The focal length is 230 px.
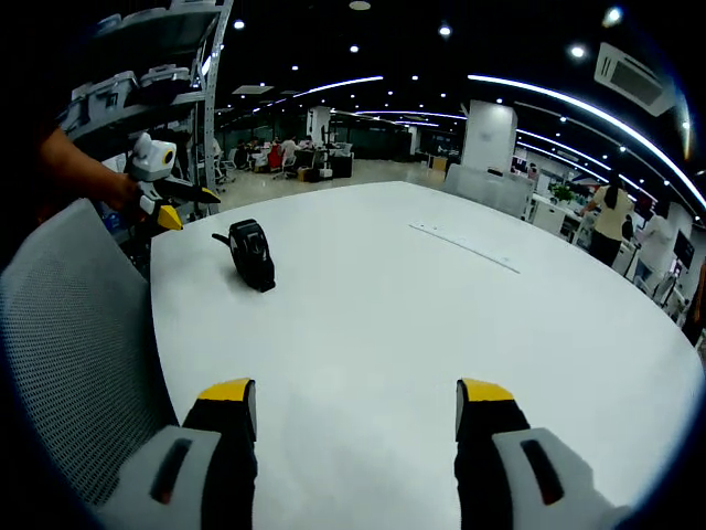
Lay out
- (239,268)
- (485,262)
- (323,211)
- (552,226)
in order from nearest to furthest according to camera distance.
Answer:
(239,268) → (485,262) → (323,211) → (552,226)

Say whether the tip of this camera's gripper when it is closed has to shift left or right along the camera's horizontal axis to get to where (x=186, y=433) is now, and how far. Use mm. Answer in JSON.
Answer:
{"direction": "left", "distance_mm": 63}

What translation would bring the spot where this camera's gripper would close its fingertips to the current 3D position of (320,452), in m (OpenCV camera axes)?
(-0.033, 0.081, 0.020)

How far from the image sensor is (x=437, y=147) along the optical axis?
5709 mm

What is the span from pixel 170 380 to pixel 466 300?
406 millimetres

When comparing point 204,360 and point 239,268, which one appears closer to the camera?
point 204,360

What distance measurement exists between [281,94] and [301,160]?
2.425 metres

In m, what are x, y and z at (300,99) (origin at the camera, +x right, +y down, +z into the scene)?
(-1.637, -5.043, 5.285)

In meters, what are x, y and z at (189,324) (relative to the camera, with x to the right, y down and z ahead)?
(-0.219, 0.066, 0.242)

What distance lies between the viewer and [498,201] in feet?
3.140

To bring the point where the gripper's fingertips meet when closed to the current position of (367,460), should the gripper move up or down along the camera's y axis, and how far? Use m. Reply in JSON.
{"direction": "down", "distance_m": 0.087}

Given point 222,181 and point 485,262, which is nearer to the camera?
point 485,262

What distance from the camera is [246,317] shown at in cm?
26.9

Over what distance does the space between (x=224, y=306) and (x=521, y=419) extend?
1.082 ft

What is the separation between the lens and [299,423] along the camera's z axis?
166 millimetres

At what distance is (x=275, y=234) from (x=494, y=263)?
48.6cm

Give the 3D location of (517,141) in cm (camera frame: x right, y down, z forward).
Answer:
(480.8, -392.1, 490.6)

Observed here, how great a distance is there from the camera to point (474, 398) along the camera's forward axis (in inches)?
3.09

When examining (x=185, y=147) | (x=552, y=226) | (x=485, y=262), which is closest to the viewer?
(x=485, y=262)

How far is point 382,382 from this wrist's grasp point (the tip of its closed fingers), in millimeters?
98

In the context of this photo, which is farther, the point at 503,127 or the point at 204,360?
the point at 503,127

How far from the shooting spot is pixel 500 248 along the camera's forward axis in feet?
1.713

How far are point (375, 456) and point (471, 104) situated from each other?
716.8 centimetres

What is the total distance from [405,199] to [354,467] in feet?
2.793

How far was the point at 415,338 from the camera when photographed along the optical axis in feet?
0.862

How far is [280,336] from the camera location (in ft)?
0.821

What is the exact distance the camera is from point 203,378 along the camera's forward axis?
18.4 centimetres
